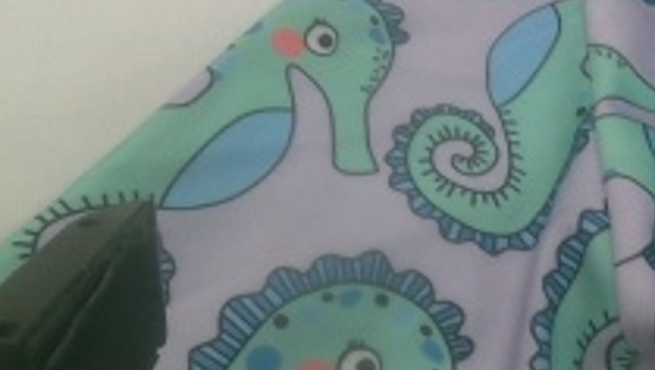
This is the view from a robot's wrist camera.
In the real scene, the sleeve located at x=340, y=293 and the spot at x=264, y=4 are separated by 3.5 inches, point to point.
Along the camera's viewing axis, the spot at x=528, y=346 is 5.5 inches out.
In this photo, of the spot at x=465, y=343 and the spot at x=54, y=315, the more distant one is the spot at x=465, y=343.
From the viewpoint, the spot at x=264, y=4 is farther than the spot at x=534, y=286 by approximately 1.7 inches.
The distance from the spot at x=54, y=315 to the spot at x=534, y=286 is 4.1 inches.
The spot at x=415, y=208 lies at a distance from the spot at x=211, y=142 of about 2.0 inches.
